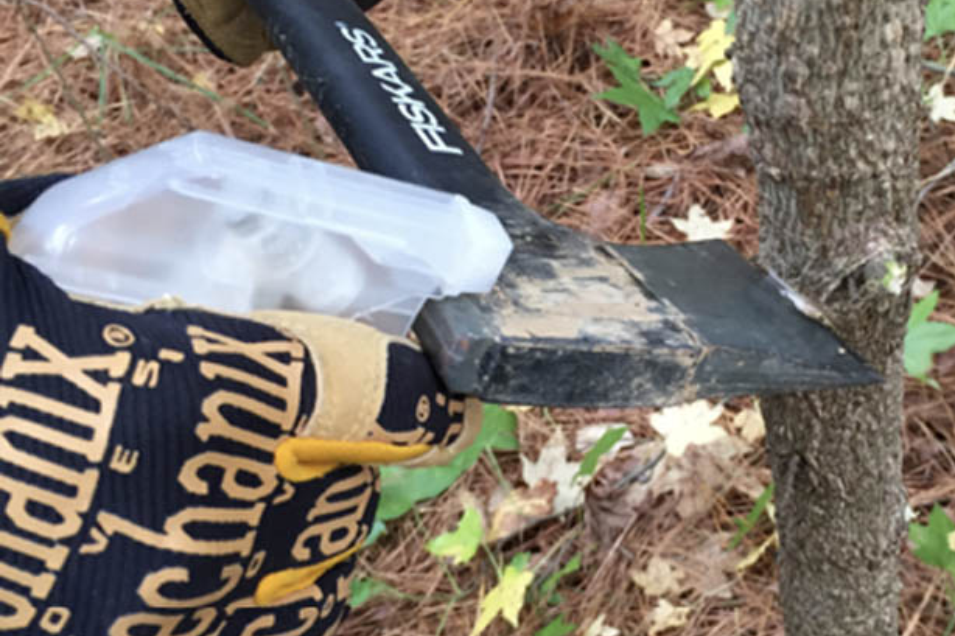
The clear plastic container located at x=257, y=235 has a depth from the camera of 462 mm.
A straight line from the clear plastic container located at x=257, y=235 to the axe located at x=548, y=269 would be 99 mm long.
